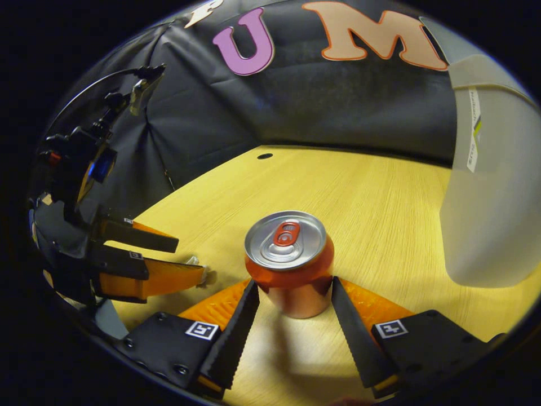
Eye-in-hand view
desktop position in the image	(365, 192)
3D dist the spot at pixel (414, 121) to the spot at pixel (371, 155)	0.185 metres
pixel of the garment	Can't see any garment
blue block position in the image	No blue block in this image
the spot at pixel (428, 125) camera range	0.294 metres
